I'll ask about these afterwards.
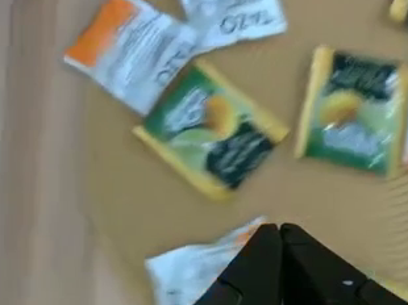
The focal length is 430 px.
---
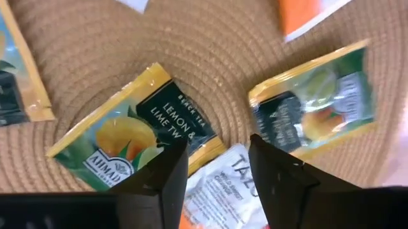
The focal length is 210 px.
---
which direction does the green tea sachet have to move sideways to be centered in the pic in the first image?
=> left
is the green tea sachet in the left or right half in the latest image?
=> right
